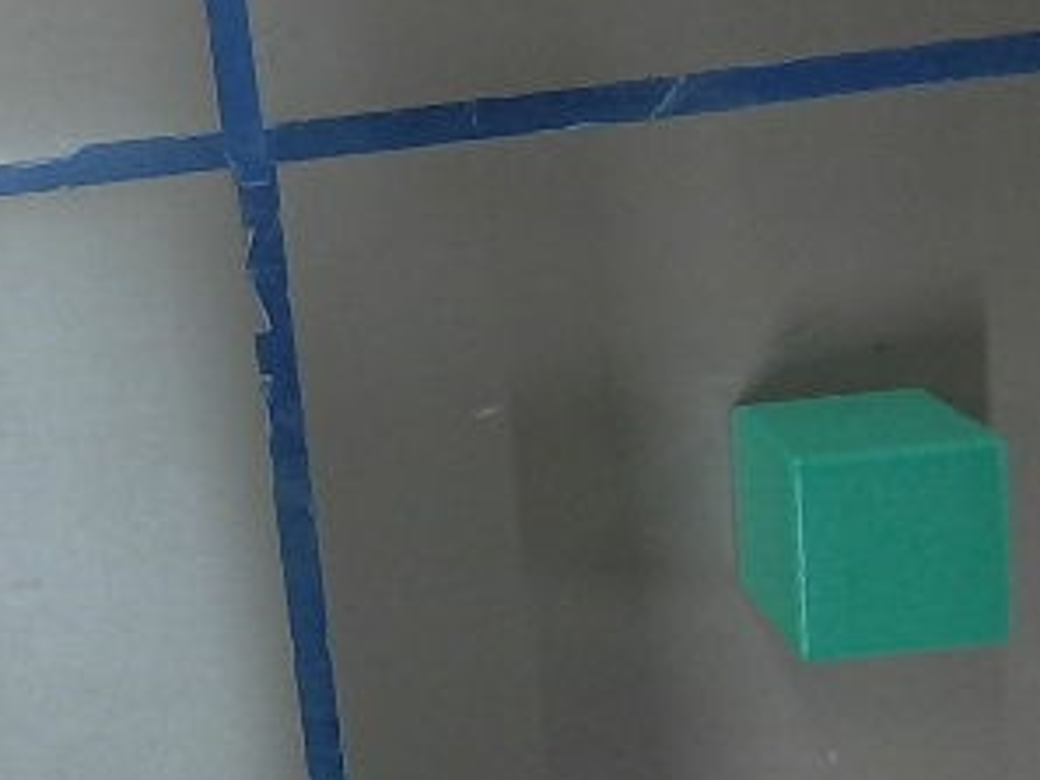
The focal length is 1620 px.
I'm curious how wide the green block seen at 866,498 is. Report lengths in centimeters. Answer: ~6.2 centimeters
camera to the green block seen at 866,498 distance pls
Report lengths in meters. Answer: ~0.366 meters
